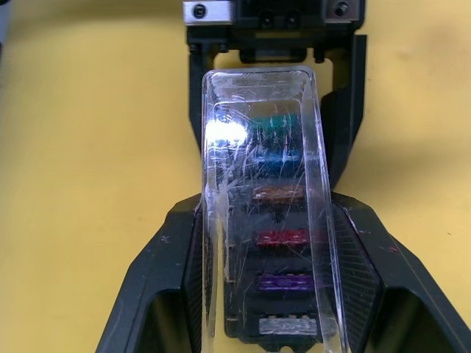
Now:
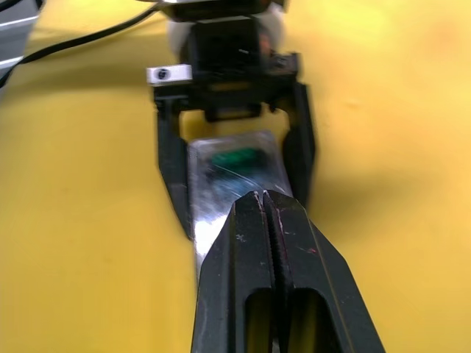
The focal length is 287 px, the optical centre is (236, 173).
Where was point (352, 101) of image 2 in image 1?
[402, 50]
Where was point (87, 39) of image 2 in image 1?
out of view
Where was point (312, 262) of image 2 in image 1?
on the gripper
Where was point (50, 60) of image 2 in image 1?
out of view
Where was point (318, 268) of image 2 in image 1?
on the gripper
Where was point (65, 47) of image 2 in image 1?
out of view
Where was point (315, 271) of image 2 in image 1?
on the gripper
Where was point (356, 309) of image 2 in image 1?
on the gripper
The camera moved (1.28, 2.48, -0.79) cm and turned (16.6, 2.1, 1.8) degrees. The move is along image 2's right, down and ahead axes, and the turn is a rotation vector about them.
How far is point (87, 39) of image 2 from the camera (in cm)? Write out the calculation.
Match in image 1: out of view, so can't triangulate
Depth by eye ≈ 24.9 cm
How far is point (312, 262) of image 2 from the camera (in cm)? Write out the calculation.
Match in image 1: it moves with the camera, so can't triangulate
Depth by eye ≈ 6.1 cm
